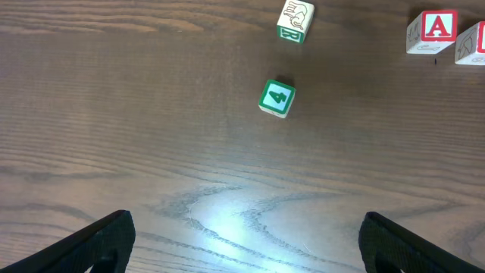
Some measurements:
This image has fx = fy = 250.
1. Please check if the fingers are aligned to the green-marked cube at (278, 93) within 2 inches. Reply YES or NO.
YES.
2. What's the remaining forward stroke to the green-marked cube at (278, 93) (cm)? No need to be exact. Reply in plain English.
Counting only the direction the gripper points, the green-marked cube at (278, 93) is ahead of the jaw tips by 17 centimetres.
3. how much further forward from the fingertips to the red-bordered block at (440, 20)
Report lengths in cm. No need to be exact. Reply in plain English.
Counting only the direction the gripper points, the red-bordered block at (440, 20) is ahead of the jaw tips by 18 centimetres.
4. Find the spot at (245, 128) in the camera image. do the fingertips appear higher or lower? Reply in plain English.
In the camera image, the fingertips appear lower than the spot at (245, 128).
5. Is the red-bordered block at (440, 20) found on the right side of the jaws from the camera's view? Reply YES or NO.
YES.
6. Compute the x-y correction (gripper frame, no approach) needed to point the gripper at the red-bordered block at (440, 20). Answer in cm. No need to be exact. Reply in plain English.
The alignment correction needed for the red-bordered block at (440, 20) in gripper coordinates is 18 centimetres right and 7 centimetres up.
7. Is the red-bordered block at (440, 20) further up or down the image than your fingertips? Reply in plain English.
In the image, the red-bordered block at (440, 20) appears further up.
